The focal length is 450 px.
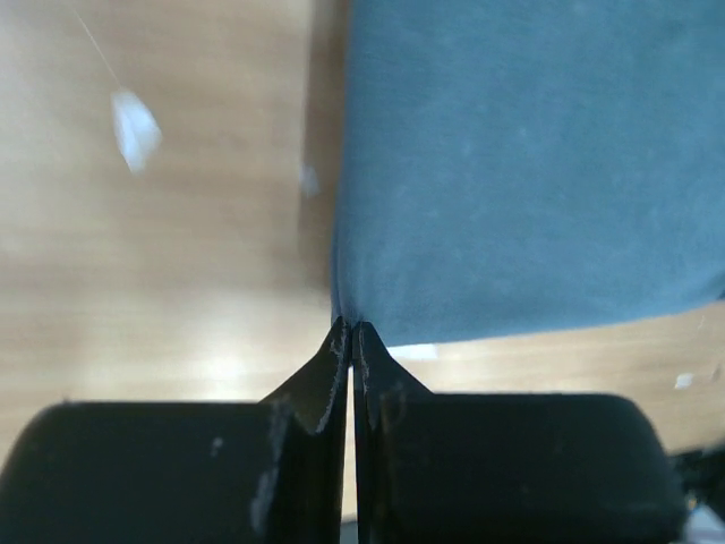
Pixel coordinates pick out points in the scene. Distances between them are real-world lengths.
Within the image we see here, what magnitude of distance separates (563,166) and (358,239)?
0.082 m

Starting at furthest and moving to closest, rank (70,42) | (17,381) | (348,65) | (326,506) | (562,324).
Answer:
(562,324)
(17,381)
(348,65)
(70,42)
(326,506)

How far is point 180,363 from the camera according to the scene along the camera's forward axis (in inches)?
6.36

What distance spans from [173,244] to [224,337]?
4.2 cm

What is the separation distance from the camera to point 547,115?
0.501 feet

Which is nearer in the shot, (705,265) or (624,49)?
(624,49)

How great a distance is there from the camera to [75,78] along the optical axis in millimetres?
103

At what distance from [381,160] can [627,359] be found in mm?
209

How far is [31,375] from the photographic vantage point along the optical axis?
0.146m

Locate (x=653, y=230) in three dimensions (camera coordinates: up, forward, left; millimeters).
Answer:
(19, 188, -123)

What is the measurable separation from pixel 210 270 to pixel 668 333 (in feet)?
0.835

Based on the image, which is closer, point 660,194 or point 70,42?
point 70,42

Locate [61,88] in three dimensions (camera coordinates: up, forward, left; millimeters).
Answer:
(44, 103, 71)

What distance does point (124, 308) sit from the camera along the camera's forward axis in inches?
5.59

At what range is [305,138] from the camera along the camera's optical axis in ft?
0.419

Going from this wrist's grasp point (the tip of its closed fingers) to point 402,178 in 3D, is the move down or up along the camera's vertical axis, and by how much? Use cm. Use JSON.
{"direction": "up", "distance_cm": 5.0}

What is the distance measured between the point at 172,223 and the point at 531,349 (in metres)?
0.177

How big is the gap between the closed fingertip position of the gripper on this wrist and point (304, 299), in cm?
2.4

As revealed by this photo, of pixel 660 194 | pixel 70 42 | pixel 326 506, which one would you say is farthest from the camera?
pixel 660 194

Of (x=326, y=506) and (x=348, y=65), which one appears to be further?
(x=348, y=65)

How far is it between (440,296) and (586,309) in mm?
78

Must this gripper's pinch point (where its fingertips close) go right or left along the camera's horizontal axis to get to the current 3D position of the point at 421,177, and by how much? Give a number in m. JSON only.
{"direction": "right", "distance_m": 0.023}

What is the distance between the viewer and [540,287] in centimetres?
18.2

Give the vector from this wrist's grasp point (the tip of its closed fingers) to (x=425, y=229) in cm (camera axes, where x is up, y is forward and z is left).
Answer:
(3.4, 0.5, -2.5)

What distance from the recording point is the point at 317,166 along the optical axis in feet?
0.439

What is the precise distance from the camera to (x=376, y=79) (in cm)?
13.2

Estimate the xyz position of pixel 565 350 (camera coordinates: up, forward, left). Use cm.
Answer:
(-4.0, 23.3, -10.6)
